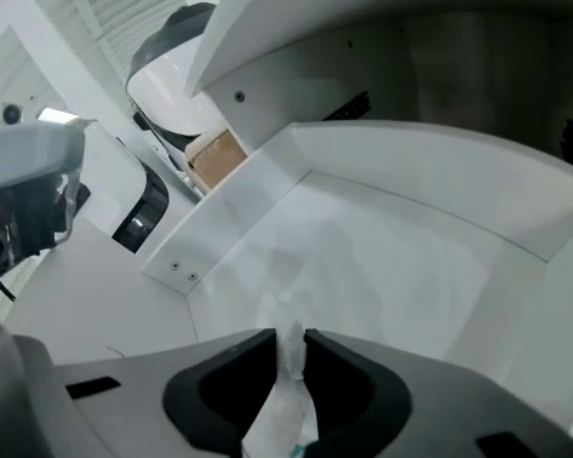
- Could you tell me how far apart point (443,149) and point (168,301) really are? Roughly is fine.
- 0.34 meters.
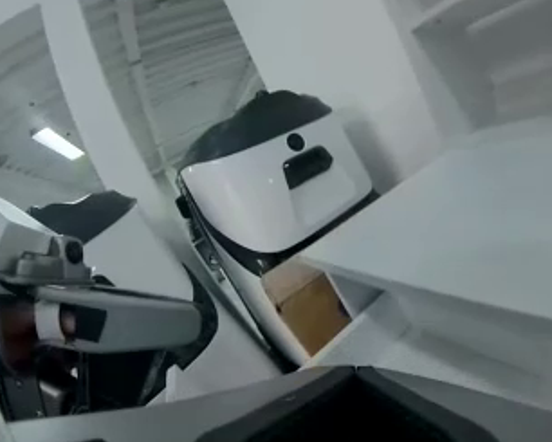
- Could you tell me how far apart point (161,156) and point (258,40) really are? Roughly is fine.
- 5.02 meters.
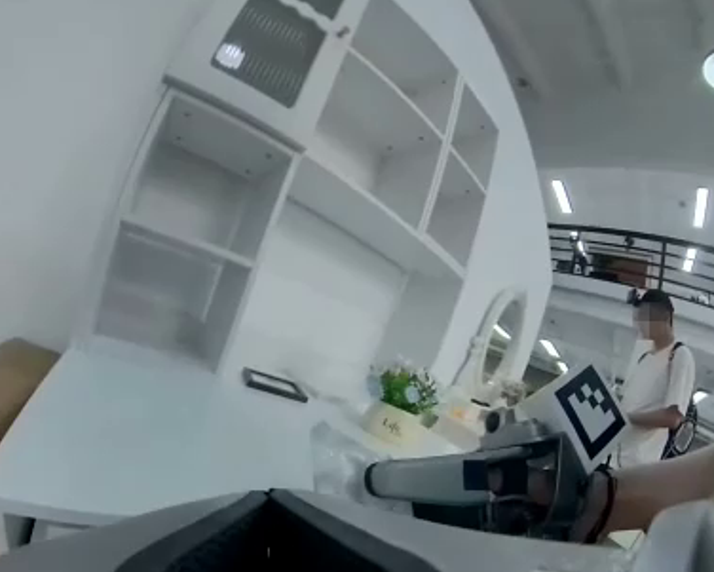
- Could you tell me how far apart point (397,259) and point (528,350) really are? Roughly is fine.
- 2.00 meters.
